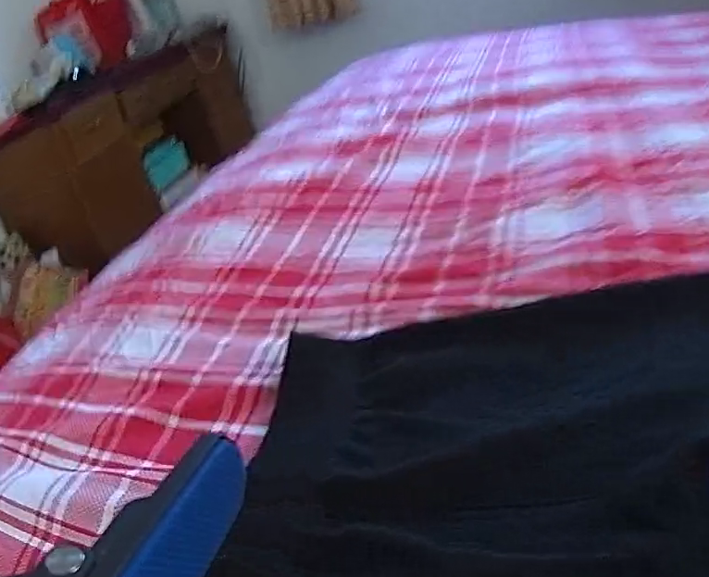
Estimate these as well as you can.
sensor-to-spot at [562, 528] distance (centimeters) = 23.3
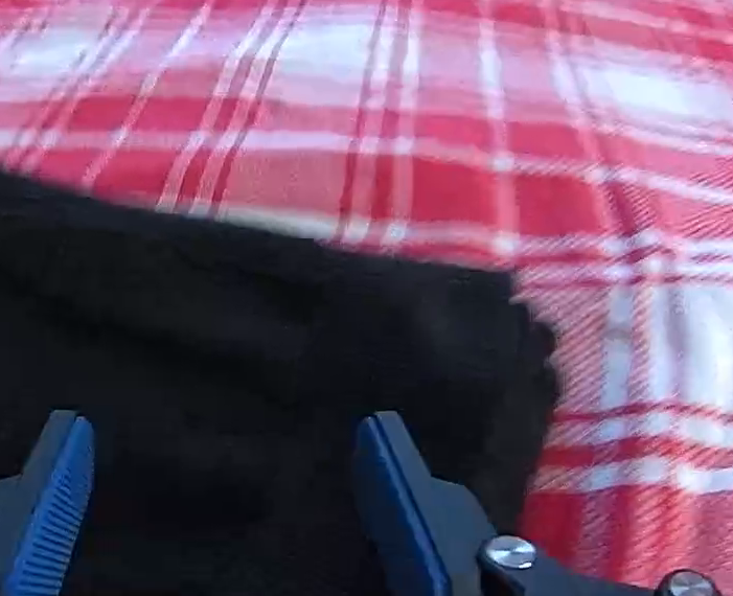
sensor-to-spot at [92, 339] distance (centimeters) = 16.0
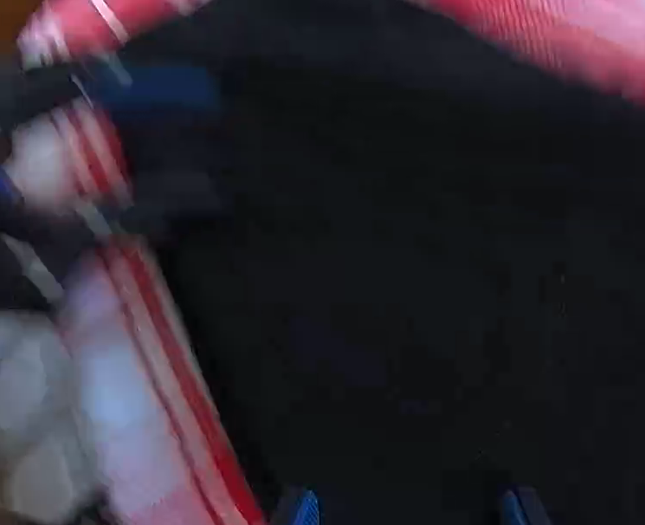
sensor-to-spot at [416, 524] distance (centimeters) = 11.3
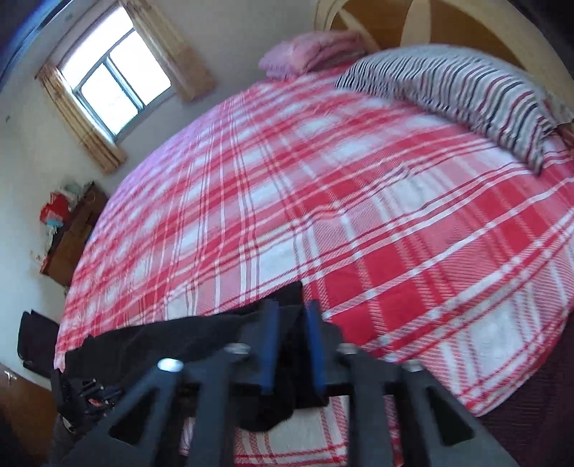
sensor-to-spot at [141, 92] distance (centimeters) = 147.0
